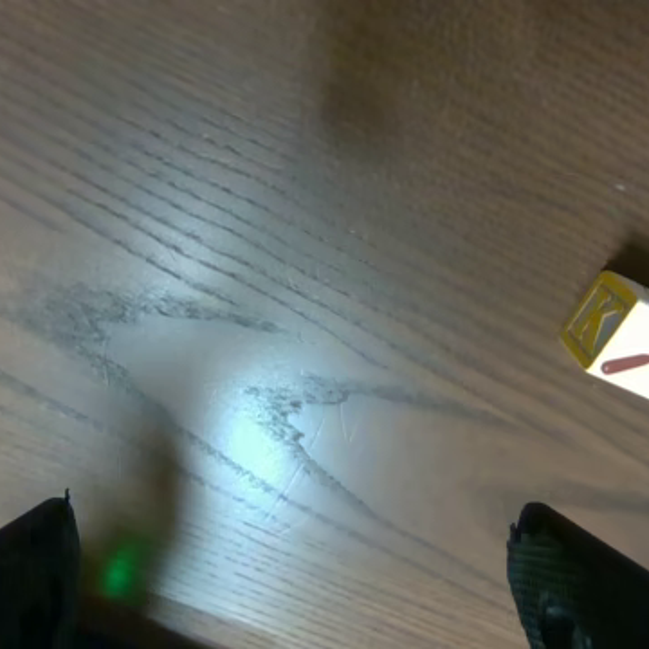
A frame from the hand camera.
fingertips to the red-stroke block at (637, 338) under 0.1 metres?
no
